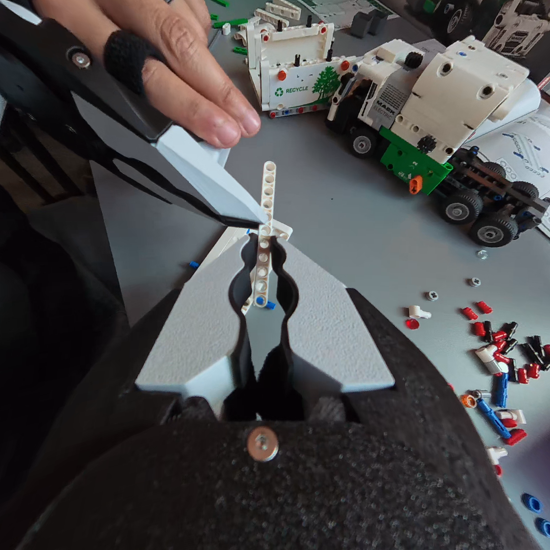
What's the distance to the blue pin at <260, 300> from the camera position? 15.0 centimetres
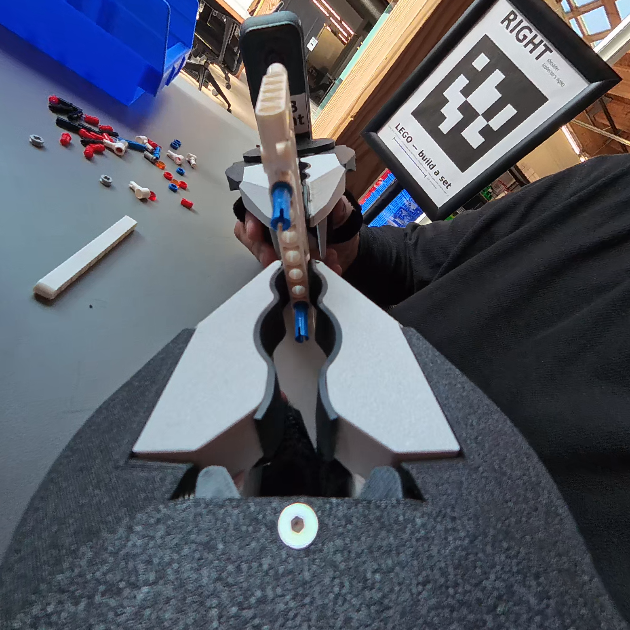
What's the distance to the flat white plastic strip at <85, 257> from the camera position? 17.0 centimetres
